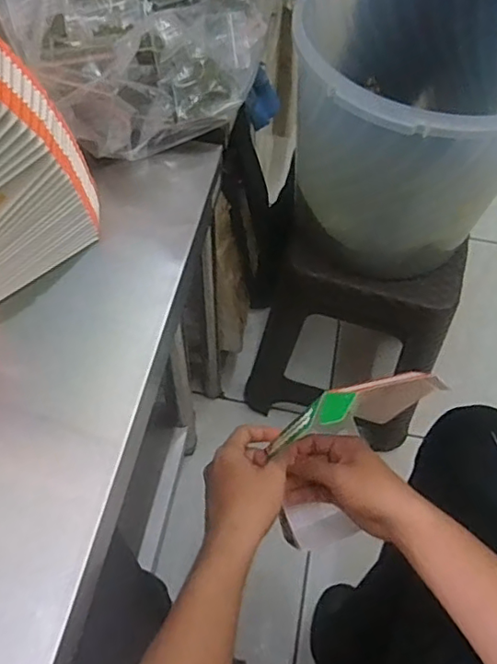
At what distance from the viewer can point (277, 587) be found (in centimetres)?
116.1

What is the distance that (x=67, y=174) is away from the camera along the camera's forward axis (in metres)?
0.424

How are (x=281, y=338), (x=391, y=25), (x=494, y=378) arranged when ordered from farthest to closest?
1. (x=494, y=378)
2. (x=281, y=338)
3. (x=391, y=25)

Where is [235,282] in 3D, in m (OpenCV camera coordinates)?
(-0.023, -0.088, 0.972)

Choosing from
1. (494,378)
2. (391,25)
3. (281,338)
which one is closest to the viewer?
(391,25)

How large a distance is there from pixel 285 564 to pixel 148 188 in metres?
0.889

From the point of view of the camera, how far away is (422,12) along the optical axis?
776 mm

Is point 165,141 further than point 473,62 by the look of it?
No

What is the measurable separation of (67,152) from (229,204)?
0.452 m

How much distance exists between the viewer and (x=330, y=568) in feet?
3.508

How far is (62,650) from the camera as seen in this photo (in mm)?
352

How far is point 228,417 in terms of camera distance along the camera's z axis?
4.222ft

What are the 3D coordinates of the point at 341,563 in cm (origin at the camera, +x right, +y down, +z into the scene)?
(17.4, 42.6, 106.4)

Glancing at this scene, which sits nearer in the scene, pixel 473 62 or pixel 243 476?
pixel 243 476

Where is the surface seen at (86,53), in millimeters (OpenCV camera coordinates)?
(-144, -247, 487)

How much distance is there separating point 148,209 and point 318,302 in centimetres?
40.5

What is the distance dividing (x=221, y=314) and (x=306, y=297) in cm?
18.6

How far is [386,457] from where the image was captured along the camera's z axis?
1228mm

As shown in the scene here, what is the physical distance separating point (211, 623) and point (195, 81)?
472 mm

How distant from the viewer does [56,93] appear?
47.7 cm

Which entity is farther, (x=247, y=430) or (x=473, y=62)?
(x=473, y=62)

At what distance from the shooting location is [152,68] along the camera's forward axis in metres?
0.507

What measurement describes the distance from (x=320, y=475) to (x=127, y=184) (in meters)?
0.345
